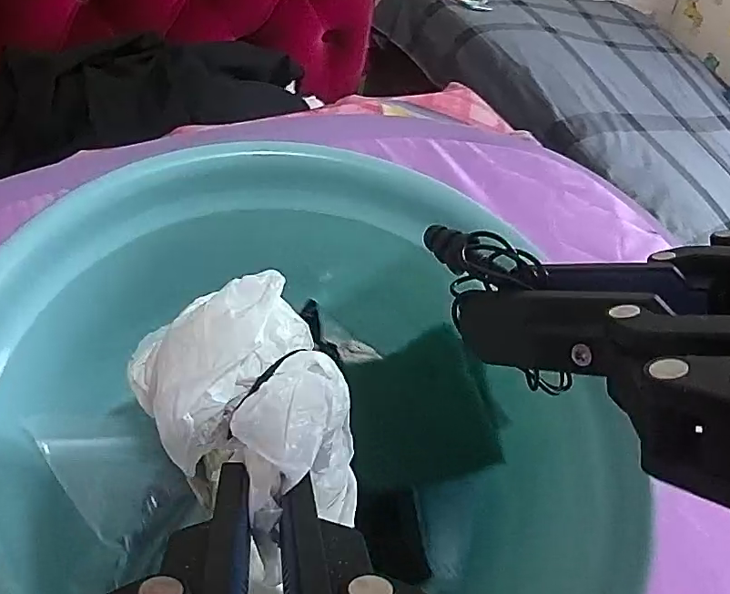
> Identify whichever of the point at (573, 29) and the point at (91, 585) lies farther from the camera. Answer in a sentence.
From the camera's viewpoint, the farther of the point at (573, 29) and the point at (91, 585) is the point at (573, 29).
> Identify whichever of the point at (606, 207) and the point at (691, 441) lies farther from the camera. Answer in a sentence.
From the camera's viewpoint, the farther of the point at (606, 207) and the point at (691, 441) is the point at (606, 207).
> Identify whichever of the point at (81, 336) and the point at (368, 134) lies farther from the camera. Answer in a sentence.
From the camera's viewpoint, the farther of the point at (81, 336) and the point at (368, 134) is the point at (368, 134).
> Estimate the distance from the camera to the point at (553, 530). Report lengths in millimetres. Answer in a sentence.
The z-distance from the camera to the point at (553, 530) is 207 mm.
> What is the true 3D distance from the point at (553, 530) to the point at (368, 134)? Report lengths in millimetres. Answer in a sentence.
Measured point to point, the point at (553, 530) and the point at (368, 134) are 312 mm apart.
